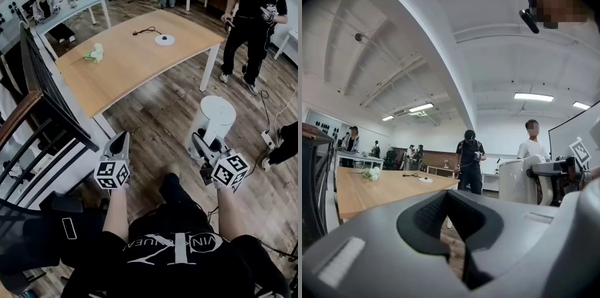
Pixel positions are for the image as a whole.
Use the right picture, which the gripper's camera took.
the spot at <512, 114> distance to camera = 340.2 centimeters
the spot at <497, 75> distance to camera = 207.7 centimeters
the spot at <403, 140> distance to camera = 561.6 centimeters
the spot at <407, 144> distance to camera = 535.9 centimeters
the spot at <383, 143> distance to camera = 541.9 centimeters
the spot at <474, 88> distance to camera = 267.0 centimeters
